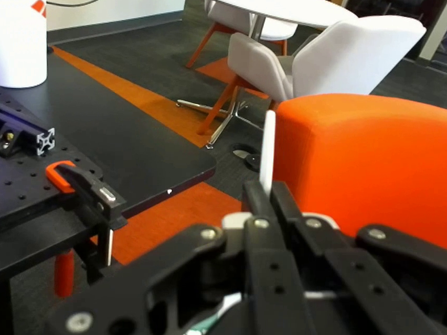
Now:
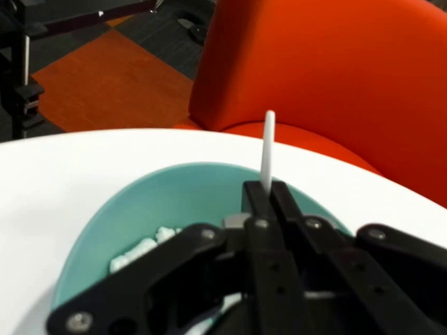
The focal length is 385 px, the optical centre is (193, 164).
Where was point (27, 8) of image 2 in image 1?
[112, 209]
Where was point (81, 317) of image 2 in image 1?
on the gripper
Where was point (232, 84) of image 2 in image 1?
hidden
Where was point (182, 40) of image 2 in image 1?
[240, 170]
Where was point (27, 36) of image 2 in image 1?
[111, 230]
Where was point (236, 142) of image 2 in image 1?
hidden
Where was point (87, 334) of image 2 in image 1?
on the gripper
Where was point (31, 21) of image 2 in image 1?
[115, 217]
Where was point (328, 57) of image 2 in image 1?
[388, 184]
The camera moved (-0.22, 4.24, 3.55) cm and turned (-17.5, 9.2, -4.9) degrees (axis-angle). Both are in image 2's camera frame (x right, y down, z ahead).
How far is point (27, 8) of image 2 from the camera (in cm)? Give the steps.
Match in image 1: (112, 209)
Lens distortion: small
Corrected for the turn = (112, 209) rotated by (17.5, -9.2, 4.9) degrees = (44, 79)
Shift in y = 79 − 8 = 71 px
Pixels from centre = 79 − 164 = -85 px
Depth = (focal length × move down − pixels from centre × move ahead) / shift = (385 × 4.24 − (-85) × 3.55) / 71 = (1632.4 − (-301.75)) / 71 = 1934.15 / 71 = 27.2 cm
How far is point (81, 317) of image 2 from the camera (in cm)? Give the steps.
Match in image 1: it moves with the camera, so can't triangulate
Depth ≈ 8.6 cm
